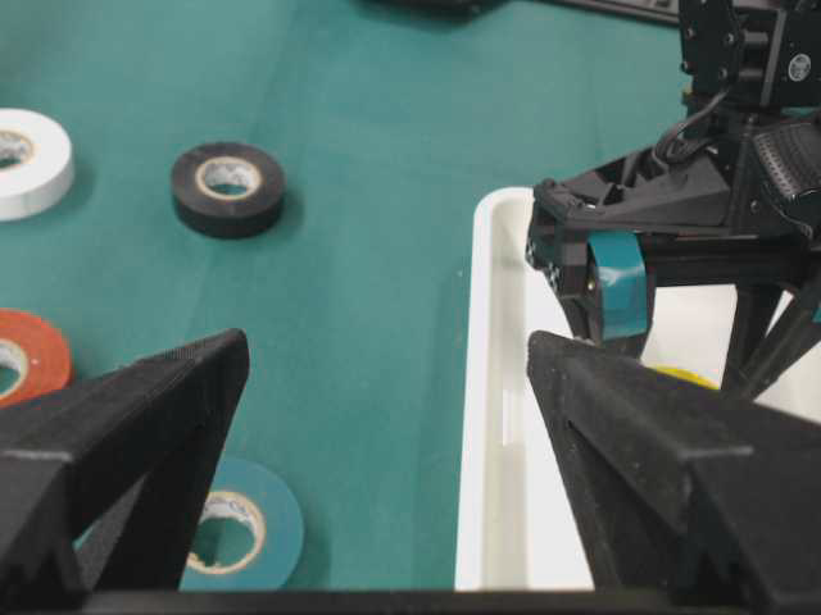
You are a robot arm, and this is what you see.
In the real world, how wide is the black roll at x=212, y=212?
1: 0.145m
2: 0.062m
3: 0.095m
2

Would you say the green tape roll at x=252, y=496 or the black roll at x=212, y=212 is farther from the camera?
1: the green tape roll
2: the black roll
2

